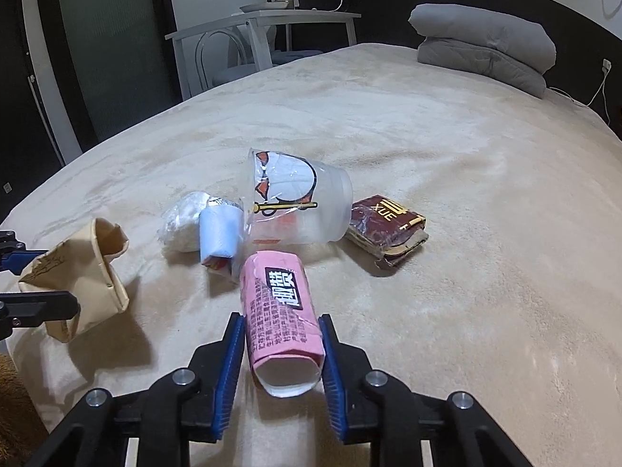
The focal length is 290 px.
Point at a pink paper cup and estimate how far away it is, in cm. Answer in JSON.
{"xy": [279, 309], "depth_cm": 11.0}
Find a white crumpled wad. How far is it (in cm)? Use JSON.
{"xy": [187, 218], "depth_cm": 19.9}
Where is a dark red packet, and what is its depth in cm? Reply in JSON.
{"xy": [391, 228], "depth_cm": 20.1}
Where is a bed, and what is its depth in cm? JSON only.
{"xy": [471, 317], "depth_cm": 15.7}
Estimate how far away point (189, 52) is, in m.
1.16
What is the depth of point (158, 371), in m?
0.17
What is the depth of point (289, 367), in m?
0.10
